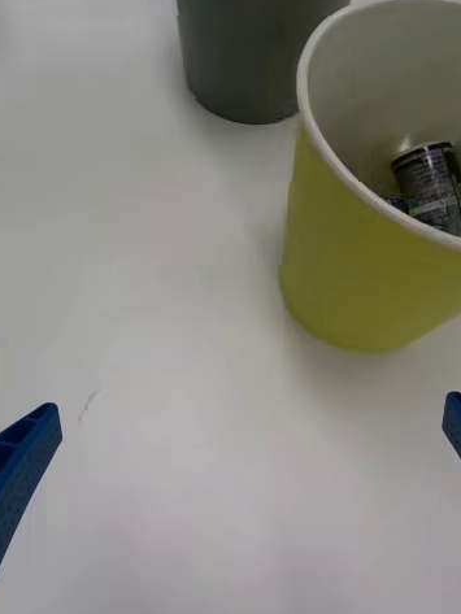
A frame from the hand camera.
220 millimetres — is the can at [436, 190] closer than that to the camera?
no
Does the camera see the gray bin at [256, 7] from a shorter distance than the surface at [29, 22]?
yes
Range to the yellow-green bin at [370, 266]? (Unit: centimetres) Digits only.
30
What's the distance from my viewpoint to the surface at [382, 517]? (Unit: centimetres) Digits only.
40
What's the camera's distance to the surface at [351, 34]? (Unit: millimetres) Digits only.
331
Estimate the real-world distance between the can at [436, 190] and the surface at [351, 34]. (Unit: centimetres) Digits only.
14
